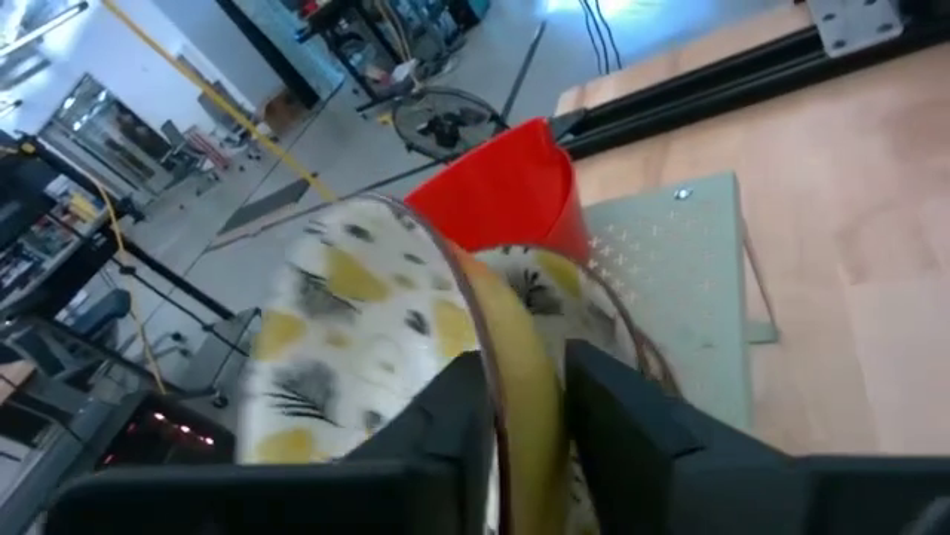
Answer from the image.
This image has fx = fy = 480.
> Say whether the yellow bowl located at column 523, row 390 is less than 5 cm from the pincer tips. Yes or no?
Yes.
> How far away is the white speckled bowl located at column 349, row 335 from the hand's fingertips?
6.6 cm.
